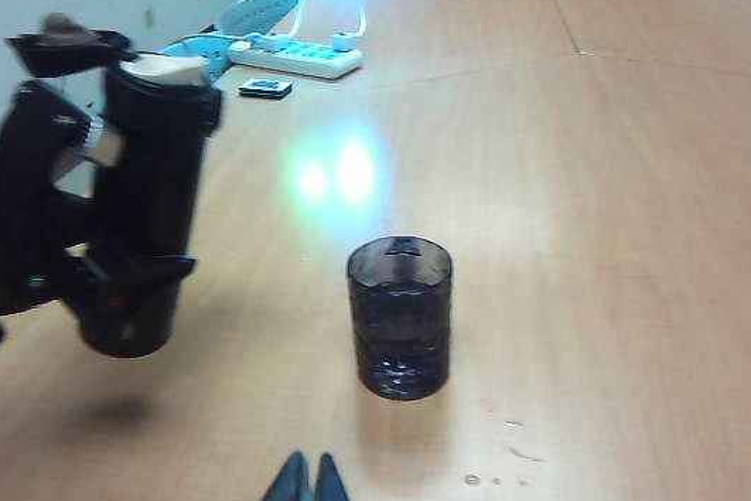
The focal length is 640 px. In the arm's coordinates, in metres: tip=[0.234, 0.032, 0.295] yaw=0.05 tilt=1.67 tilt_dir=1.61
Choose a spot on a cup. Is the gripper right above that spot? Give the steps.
Cup: pixel (399, 317)
Spot straight below the gripper: below the picture
Gap right in the picture ≈ 0.009 m
Gap up in the picture ≈ 0.297 m
Picture right, in the arm's axes = (cos(yaw), sin(yaw)) = (cos(0.05), sin(0.05)) = (0.999, 0.050)
Picture up, in the arm's axes = (-sin(yaw), cos(yaw)) = (-0.050, 0.999)
Move = gap right · picture right + gap up · picture up = 0.009 · (0.999, 0.050) + 0.297 · (-0.050, 0.999) = (-0.006, 0.297) m
Goal = tip + move = (0.234, 0.032) + (-0.006, 0.297) = (0.228, 0.329) m
Length of the move = √((-0.006)² + 0.297²) = 0.297 m
Lined up (within 0.02 m)? 0.297 ≥ 0.02, so no
